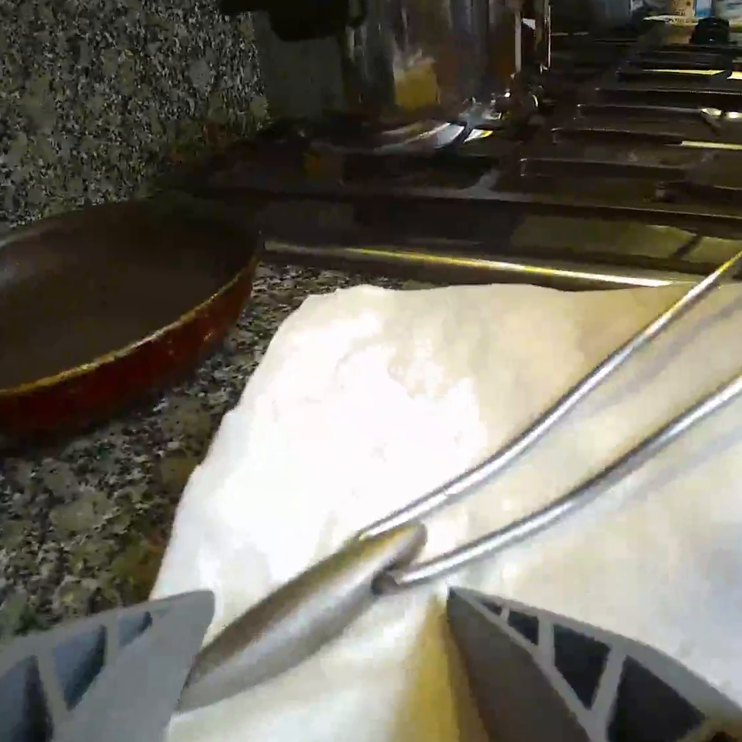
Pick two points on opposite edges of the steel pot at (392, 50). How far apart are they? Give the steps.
Actual size: about 15.8 cm
Edge pixels: (261, 62), (521, 39)
Size in the image = sqrt((521 - 261)^2 + (62 - 39)^2) = 261 px
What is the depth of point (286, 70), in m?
0.382
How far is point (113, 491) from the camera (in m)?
0.224
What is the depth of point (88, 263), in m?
0.361
